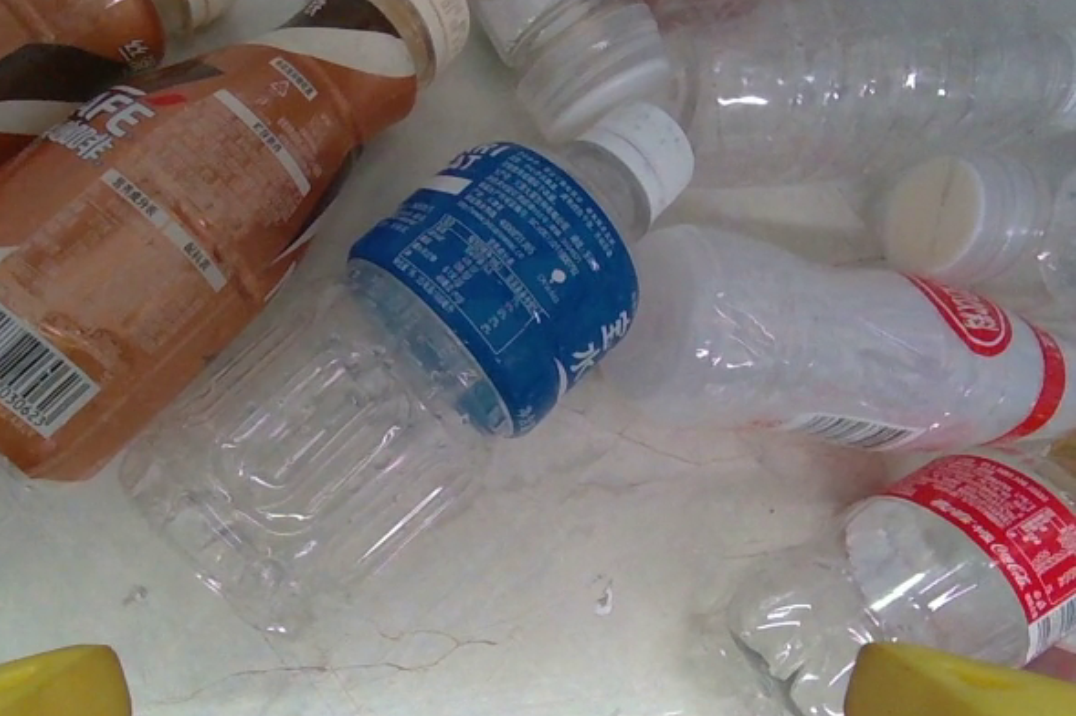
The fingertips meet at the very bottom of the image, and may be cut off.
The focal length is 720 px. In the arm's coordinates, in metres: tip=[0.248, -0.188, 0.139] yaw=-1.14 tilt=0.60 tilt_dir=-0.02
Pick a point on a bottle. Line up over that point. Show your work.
Bottle: pixel (189, 183)
Where the gripper would land: (367, 566)
Gap right in the image: about -0.044 m
Gap up in the image: about 0.088 m
Image right, in the arm's axes = (cos(yaw), sin(yaw)) = (cos(-1.14), sin(-1.14)) = (0.418, -0.909)
Image up, in the arm's axes = (-sin(yaw), cos(yaw)) = (0.909, 0.418)
Move = gap right * image right + gap up * image up = -0.044 * (0.418, -0.909) + 0.088 * (0.909, 0.418) = (0.062, 0.077) m
Target = tip + move = (0.248, -0.188) + (0.062, 0.077) = (0.310, -0.111) m
Length of the move = sqrt(0.062^2 + 0.077^2) = 0.099 m
Lined up already (within 0.02 m)? 0.099 >= 0.02, so no
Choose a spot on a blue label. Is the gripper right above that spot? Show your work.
Blue label: pixel (510, 251)
Where the gripper would land: (367, 566)
Gap right in the image: about 0.023 m
Gap up in the image: about 0.075 m
Image right, in the arm's axes = (cos(yaw), sin(yaw)) = (cos(-1.14), sin(-1.14)) = (0.418, -0.909)
Image up, in the arm's axes = (-sin(yaw), cos(yaw)) = (0.909, 0.418)
Move = gap right * image right + gap up * image up = 0.023 * (0.418, -0.909) + 0.075 * (0.909, 0.418) = (0.078, 0.010) m
Target = tip + move = (0.248, -0.188) + (0.078, 0.010) = (0.326, -0.178) m
Length of the move = sqrt(0.078^2 + 0.010^2) = 0.079 m
Lined up (within 0.02 m)? 0.079 >= 0.02, so no
